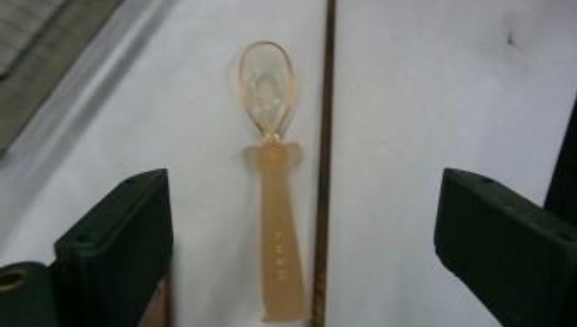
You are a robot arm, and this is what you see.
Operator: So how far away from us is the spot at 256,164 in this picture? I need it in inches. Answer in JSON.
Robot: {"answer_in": 7}
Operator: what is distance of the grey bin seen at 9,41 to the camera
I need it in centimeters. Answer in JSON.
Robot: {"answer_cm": 14}
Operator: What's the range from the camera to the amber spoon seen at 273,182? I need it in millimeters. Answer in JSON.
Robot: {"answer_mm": 168}
